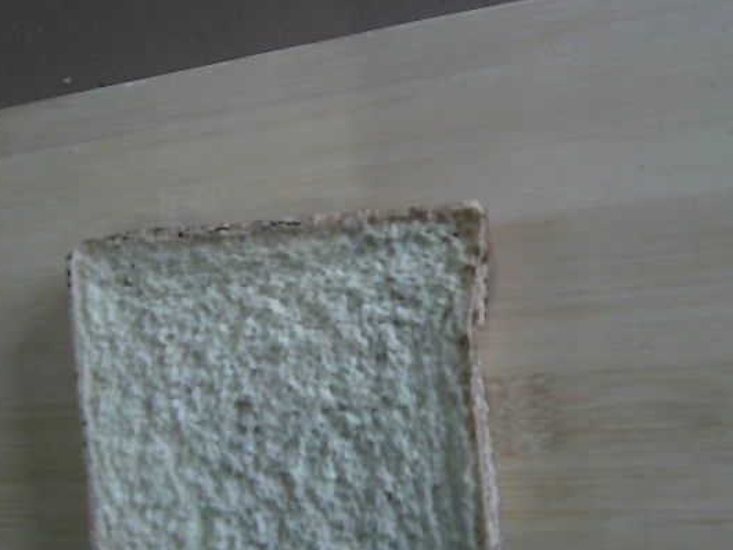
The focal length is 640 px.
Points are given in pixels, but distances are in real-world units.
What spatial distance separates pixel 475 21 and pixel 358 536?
13.1cm

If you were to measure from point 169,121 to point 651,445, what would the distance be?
0.154 metres

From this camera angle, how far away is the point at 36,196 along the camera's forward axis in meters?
0.197

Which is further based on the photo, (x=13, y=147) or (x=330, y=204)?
(x=13, y=147)

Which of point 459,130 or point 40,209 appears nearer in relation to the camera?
point 459,130

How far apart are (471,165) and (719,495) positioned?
0.095 meters

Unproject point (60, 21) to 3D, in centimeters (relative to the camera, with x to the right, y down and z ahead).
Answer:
(-10.0, -8.3, 21.0)

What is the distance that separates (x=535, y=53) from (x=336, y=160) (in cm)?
5.8

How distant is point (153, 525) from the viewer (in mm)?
166

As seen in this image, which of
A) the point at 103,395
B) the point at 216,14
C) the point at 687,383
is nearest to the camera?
the point at 687,383

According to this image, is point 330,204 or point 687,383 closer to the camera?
point 687,383

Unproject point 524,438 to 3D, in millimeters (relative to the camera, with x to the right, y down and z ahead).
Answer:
(38, 39, 154)

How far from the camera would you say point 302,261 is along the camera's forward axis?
15.7 cm

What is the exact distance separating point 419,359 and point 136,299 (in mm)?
75

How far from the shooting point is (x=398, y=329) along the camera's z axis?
151 mm

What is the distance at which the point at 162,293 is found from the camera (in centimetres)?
16.6

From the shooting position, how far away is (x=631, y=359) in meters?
0.148

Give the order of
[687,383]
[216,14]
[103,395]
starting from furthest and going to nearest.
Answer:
[216,14]
[103,395]
[687,383]

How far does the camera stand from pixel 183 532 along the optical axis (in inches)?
6.45

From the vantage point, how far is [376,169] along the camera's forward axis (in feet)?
0.553

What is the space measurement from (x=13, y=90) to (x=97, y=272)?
88 millimetres

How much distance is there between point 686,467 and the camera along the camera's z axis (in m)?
0.144

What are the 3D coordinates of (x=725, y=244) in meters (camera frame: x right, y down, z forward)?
(0.082, -0.007, 0.143)
